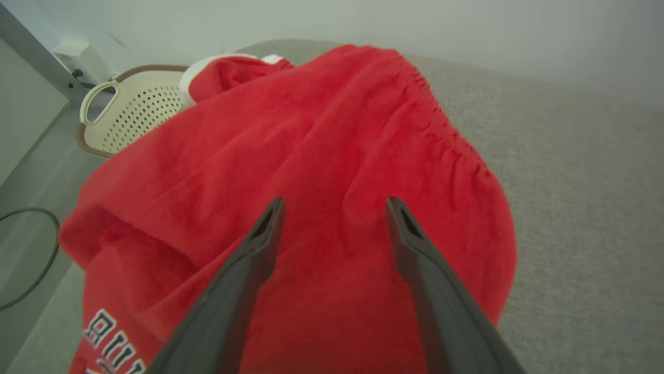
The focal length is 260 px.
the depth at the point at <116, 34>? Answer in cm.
44.0 centimetres
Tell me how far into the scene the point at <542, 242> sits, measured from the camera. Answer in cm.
13.4 centimetres
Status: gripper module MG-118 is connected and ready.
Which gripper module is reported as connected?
The connected gripper module is MG-118.
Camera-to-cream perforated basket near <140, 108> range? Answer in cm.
53.7 centimetres
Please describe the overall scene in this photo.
A large red cloth item with white lettering lies crumpled beneath two dark gripper fingers. A cream perforated basket with a handle stands behind it on the left, near a white object with a dark cable. A plain grey surface extends to the right, with a pale wall behind it.
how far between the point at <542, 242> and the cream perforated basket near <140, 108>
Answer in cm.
68.6 centimetres
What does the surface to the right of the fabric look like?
It is a plain grey surface with a finely speckled appearance.
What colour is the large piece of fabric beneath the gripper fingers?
The large piece of fabric is red.
